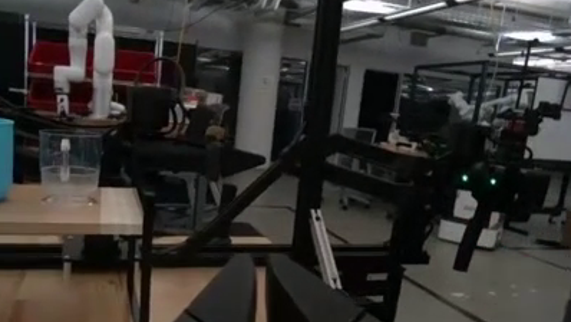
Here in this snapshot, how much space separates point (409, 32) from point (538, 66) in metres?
1.287

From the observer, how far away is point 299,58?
196.16 inches

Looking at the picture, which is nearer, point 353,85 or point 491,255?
point 491,255

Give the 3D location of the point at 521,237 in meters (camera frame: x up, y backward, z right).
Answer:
(-0.747, -4.706, 2.238)

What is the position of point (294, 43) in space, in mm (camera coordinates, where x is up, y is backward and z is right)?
(1203, -4977, 76)

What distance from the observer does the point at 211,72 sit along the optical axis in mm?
4793

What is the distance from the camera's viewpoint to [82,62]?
2.341 metres

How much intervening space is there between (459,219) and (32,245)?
402.4 cm

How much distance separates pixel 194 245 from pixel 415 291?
2.429 meters

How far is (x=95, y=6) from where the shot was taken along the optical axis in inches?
89.68

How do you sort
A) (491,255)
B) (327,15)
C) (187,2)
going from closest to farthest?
(327,15)
(491,255)
(187,2)

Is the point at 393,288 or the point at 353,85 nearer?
the point at 393,288

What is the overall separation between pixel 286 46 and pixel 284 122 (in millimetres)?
785

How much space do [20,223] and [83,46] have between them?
2130mm

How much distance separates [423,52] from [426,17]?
0.332 metres

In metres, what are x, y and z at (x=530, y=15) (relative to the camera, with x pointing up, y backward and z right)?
(1.420, -5.030, 2.382)

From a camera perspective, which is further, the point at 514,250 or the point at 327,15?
the point at 514,250

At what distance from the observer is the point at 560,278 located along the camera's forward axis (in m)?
3.543

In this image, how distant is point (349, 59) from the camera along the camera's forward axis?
487.4 centimetres

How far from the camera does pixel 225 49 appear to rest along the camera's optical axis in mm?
4818

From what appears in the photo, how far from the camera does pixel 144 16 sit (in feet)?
14.982

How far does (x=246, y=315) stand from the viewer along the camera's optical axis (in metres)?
0.071

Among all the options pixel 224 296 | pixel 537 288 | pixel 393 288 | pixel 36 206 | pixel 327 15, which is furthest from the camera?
pixel 537 288
